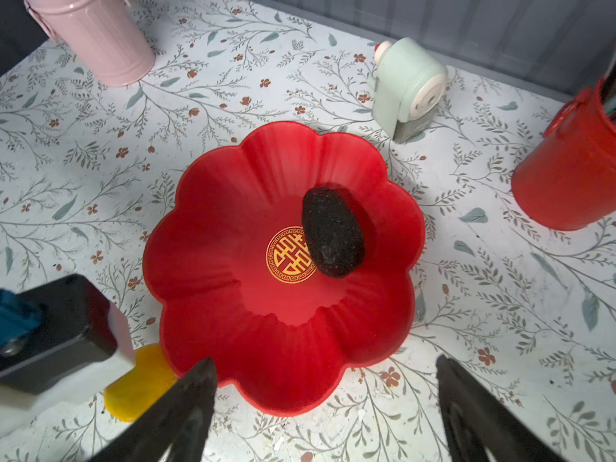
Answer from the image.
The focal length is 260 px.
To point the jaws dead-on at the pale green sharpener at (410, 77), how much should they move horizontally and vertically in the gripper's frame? It needs 85mm to the right and 94mm up.
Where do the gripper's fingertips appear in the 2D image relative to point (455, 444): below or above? In the 2D image, the gripper's fingertips are above point (455, 444).
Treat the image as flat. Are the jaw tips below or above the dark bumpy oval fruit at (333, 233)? In the image, the jaw tips are below the dark bumpy oval fruit at (333, 233).
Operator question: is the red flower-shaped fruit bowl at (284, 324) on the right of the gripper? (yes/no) no
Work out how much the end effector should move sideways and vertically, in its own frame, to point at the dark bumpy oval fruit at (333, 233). The in-plane displacement from the gripper axis to the dark bumpy oval fruit at (333, 233) amounts to 6mm to the right and 22mm down.
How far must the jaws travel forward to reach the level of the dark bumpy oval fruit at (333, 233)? Roughly 141mm ahead of the tips.
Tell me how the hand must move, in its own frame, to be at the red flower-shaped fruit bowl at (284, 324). Shift 41mm to the left, 109mm down and 125mm forward.
